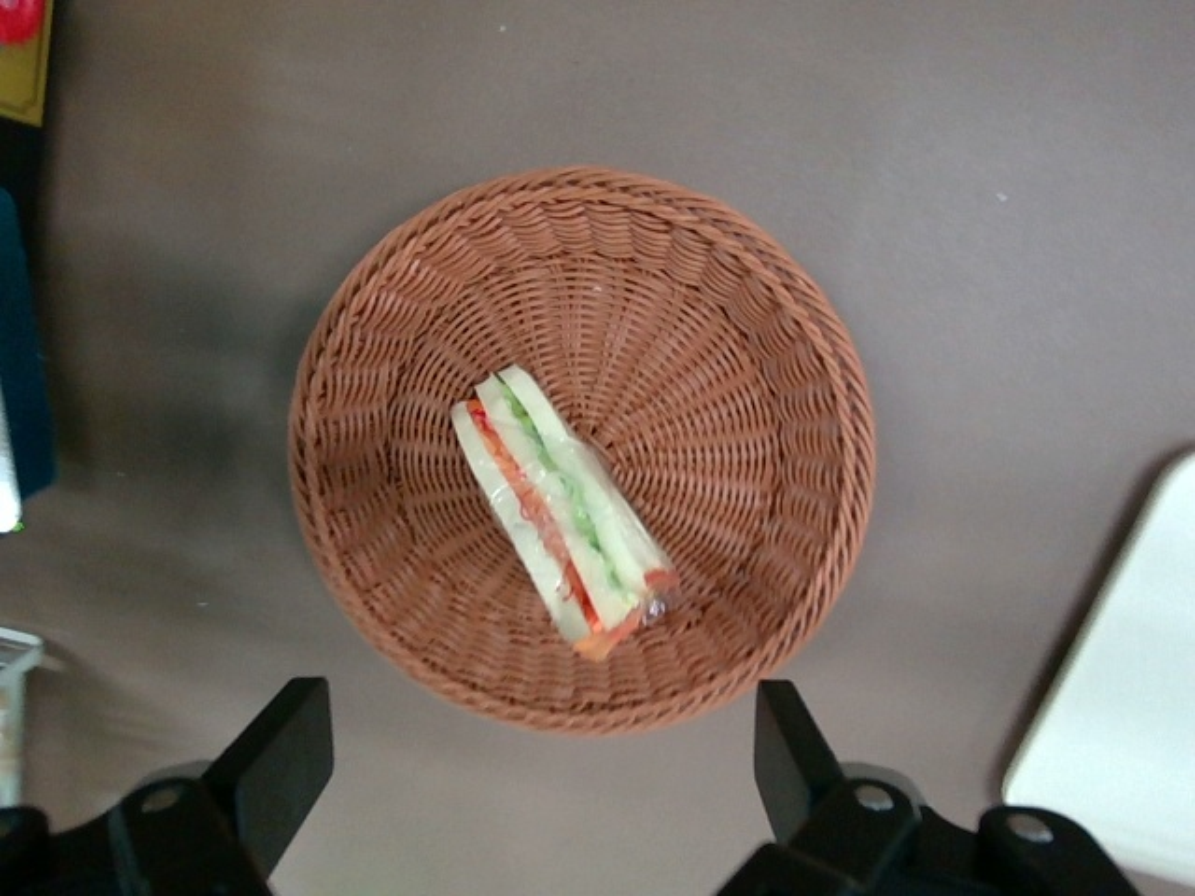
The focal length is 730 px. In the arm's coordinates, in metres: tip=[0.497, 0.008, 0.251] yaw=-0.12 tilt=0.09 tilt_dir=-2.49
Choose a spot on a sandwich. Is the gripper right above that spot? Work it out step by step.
Sandwich: pixel (564, 519)
Going straight down, the gripper lands at: (597, 487)
Offset right in the picture ≈ -0.015 m
Offset up in the picture ≈ -0.013 m
Picture right, in the arm's axes = (cos(yaw), sin(yaw)) = (cos(-0.12), sin(-0.12)) = (0.993, -0.120)
Picture up, in the arm's axes = (-sin(yaw), cos(yaw)) = (0.120, 0.993)
Move = offset right × picture right + offset up × picture up = -0.015 × (0.993, -0.120) + (-0.013) × (0.120, 0.993) = (-0.016, -0.011) m
Target = tip + move = (0.497, 0.008) + (-0.016, -0.011) = (0.481, -0.003) m
Length of the move = √((-0.016)² + (-0.011)²) = 0.019 m
Lined up (within 0.02 m)? 0.019 < 0.02, so yes
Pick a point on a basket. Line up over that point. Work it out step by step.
Basket: pixel (691, 374)
Going straight down, the gripper lands at: (597, 487)
Offset right in the picture ≈ 0.046 m
Offset up in the picture ≈ 0.044 m
Picture right, in the arm's axes = (cos(yaw), sin(yaw)) = (cos(-0.12), sin(-0.12)) = (0.993, -0.120)
Picture up, in the arm's axes = (-sin(yaw), cos(yaw)) = (0.120, 0.993)
Move = offset right × picture right + offset up × picture up = 0.046 × (0.993, -0.120) + 0.044 × (0.120, 0.993) = (0.051, 0.038) m
Target = tip + move = (0.497, 0.008) + (0.051, 0.038) = (0.548, 0.046) m
Length of the move = √(0.051² + 0.038²) = 0.064 m
Lined up to begin with (within 0.02 m)? 0.064 ≥ 0.02, so no
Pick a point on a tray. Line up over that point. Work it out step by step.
Tray: pixel (1123, 728)
Going straight down, the gripper lands at: (597, 487)
Offset right in the picture ≈ 0.312 m
Offset up in the picture ≈ -0.175 m
Picture right, in the arm's axes = (cos(yaw), sin(yaw)) = (cos(-0.12), sin(-0.12)) = (0.993, -0.120)
Picture up, in the arm's axes = (-sin(yaw), cos(yaw)) = (0.120, 0.993)
Move = offset right × picture right + offset up × picture up = 0.312 × (0.993, -0.120) + (-0.175) × (0.120, 0.993) = (0.289, -0.211) m
Target = tip + move = (0.497, 0.008) + (0.289, -0.211) = (0.786, -0.203) m
Length of the move = √(0.289² + (-0.211)²) = 0.358 m
Lined up to begin with (within 0.02 m)? 0.358 ≥ 0.02, so no
